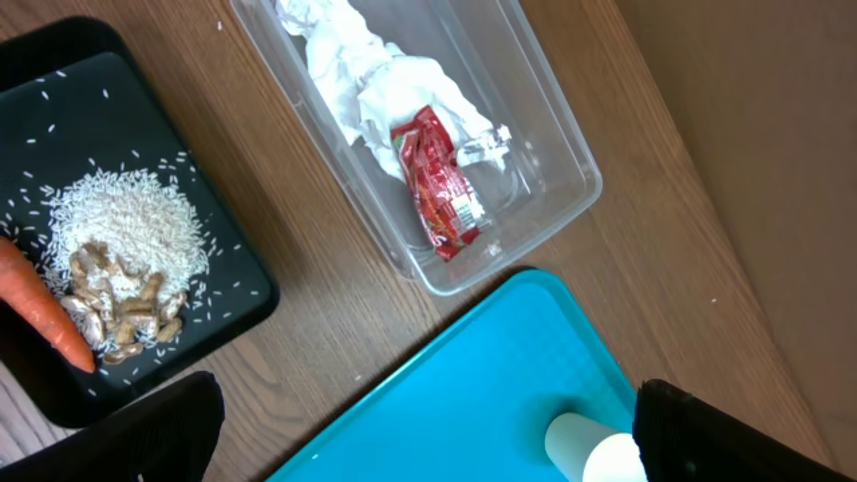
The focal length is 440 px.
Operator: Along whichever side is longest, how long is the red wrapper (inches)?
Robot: 4.9 in
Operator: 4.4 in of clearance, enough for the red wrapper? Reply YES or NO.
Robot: YES
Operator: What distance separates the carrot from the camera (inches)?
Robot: 12.8 in
